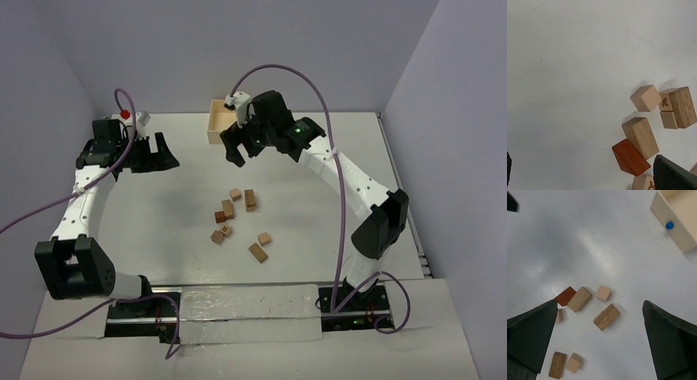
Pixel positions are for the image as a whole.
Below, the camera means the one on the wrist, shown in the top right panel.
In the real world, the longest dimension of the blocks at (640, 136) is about 6.5 centimeters.
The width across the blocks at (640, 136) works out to 3.6 centimeters.
